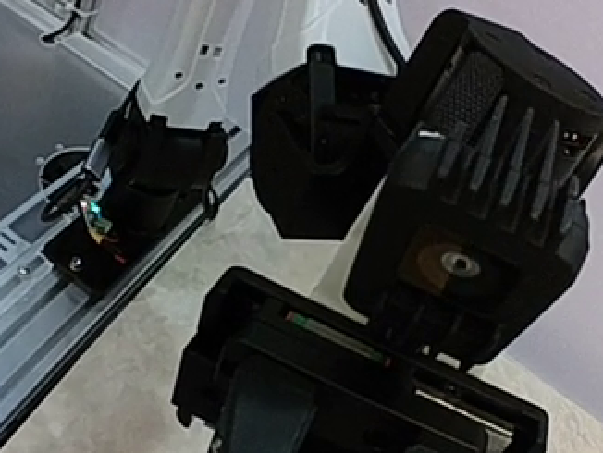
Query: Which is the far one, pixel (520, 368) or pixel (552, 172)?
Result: pixel (520, 368)
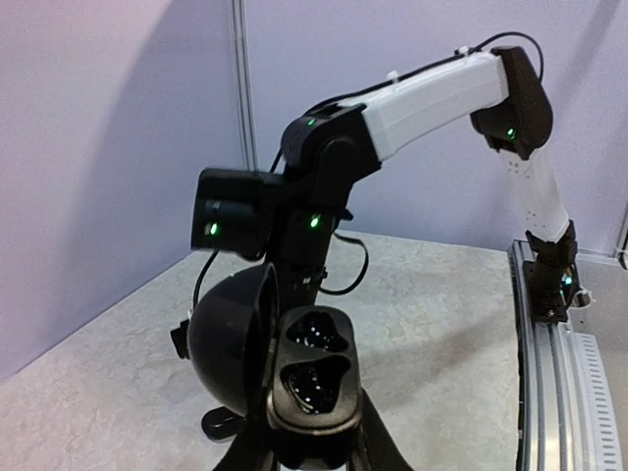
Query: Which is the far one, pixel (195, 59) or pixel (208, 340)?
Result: pixel (195, 59)
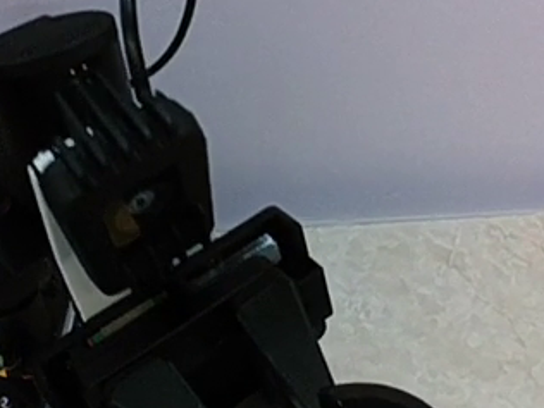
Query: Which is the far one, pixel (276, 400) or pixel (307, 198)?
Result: pixel (307, 198)
